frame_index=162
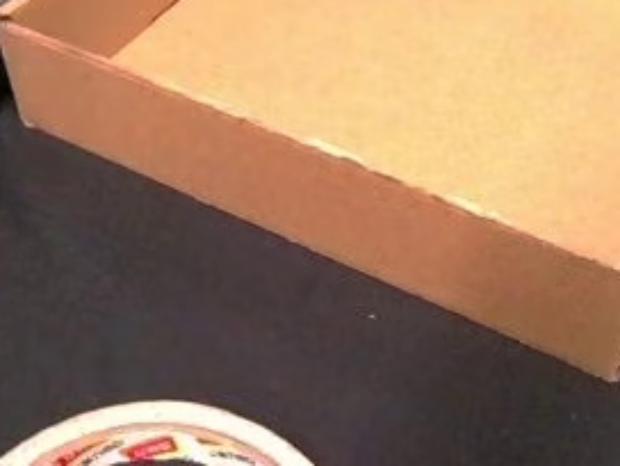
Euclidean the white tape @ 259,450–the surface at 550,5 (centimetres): 23
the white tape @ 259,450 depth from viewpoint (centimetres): 21
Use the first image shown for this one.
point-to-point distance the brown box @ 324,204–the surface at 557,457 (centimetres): 9
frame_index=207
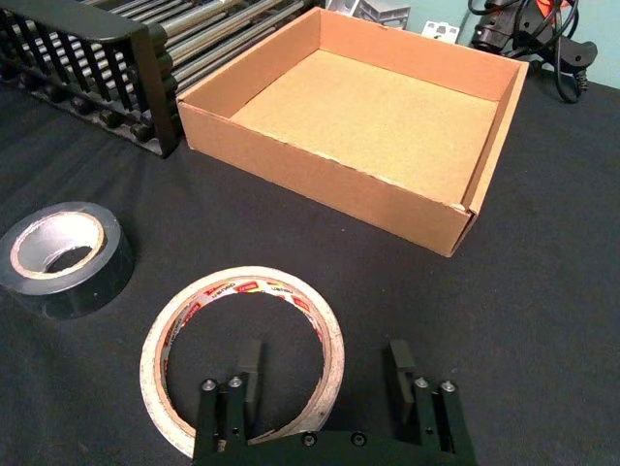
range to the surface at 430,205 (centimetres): 21
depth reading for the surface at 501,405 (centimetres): 17
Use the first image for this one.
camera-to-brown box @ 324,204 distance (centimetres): 24
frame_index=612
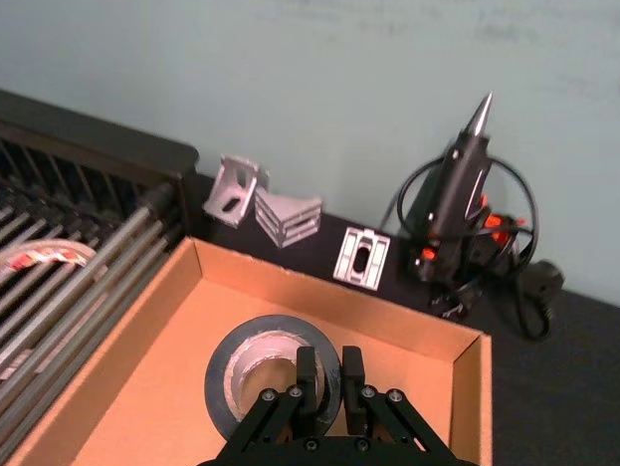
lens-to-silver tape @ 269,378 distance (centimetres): 24
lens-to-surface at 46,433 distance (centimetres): 18
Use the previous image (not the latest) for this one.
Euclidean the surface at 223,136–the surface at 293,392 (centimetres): 17
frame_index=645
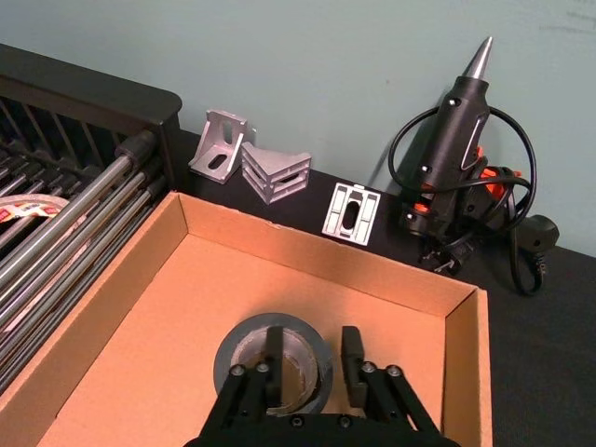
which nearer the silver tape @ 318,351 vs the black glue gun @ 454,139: silver tape
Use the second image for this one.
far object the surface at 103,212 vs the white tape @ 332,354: surface at 103,212
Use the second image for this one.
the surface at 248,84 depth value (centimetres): 31
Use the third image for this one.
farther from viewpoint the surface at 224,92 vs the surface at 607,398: surface at 224,92
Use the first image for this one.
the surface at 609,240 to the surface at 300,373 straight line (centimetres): 10
